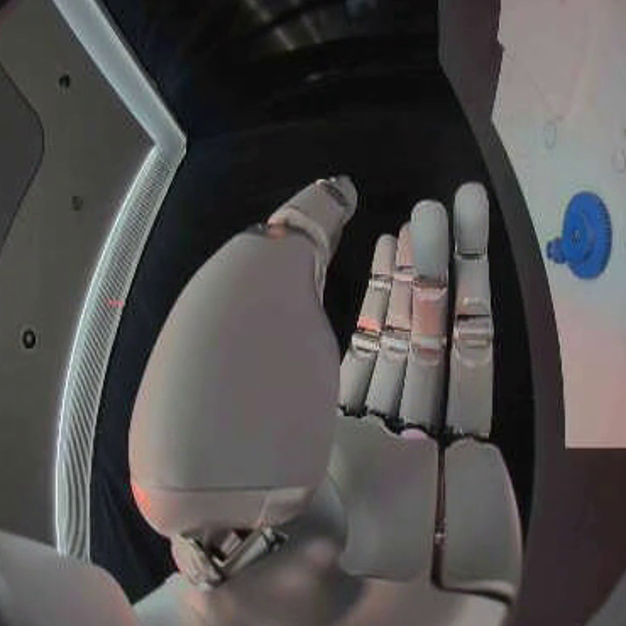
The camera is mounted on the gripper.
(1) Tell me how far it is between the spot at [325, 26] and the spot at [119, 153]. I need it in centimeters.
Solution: 150.9
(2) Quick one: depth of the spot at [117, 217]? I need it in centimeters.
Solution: 118.9
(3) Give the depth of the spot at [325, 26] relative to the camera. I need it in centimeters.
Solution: 87.2
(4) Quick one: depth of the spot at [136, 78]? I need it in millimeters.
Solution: 992
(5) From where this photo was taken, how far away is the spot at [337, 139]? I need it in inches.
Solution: 38.2
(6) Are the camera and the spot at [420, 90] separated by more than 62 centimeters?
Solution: yes
